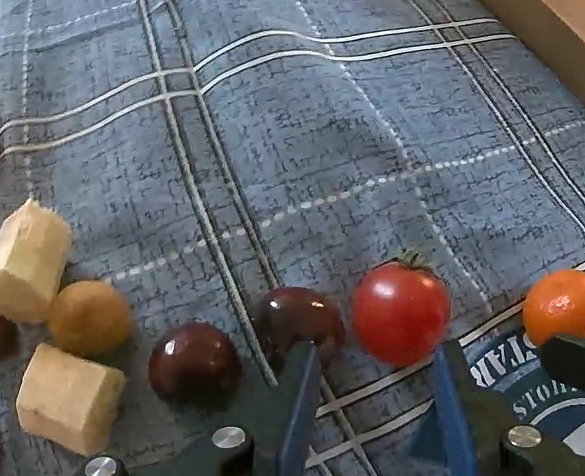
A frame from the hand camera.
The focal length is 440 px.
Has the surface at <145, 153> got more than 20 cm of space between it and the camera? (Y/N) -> N
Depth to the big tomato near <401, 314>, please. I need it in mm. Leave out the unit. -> 129
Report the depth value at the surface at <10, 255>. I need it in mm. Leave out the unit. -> 120
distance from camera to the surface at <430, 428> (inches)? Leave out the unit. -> 5.4
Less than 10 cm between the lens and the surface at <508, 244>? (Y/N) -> N
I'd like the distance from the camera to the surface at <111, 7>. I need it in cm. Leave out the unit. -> 20.5
